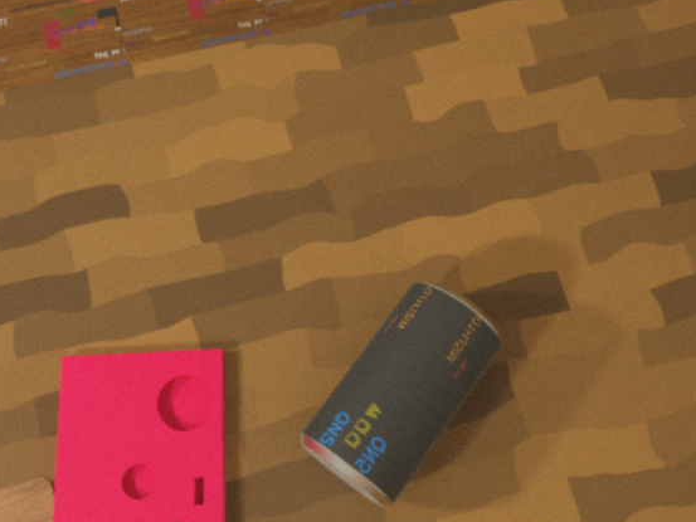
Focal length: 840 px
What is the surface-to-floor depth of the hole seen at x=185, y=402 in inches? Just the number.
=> 0.3
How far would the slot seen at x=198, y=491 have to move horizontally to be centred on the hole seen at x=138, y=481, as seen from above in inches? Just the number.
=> 1.5
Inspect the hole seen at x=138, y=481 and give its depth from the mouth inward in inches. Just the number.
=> 0.2
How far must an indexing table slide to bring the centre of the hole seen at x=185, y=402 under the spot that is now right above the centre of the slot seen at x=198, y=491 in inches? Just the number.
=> 2.1
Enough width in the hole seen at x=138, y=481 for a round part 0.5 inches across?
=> yes
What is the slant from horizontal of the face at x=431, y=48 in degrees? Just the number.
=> 0
